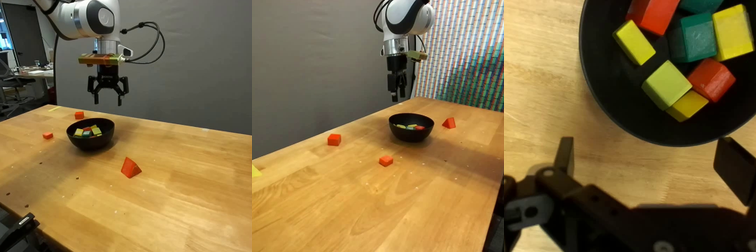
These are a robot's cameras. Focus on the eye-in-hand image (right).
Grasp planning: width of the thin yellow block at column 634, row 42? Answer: Looks like 2.2 cm.
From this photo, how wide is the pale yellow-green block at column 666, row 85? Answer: It measures about 3.8 cm.
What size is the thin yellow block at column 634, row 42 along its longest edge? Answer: About 3.8 cm, I think.
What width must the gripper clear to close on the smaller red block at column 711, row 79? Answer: About 3.5 cm.
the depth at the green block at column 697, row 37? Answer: That's 22.7 cm.
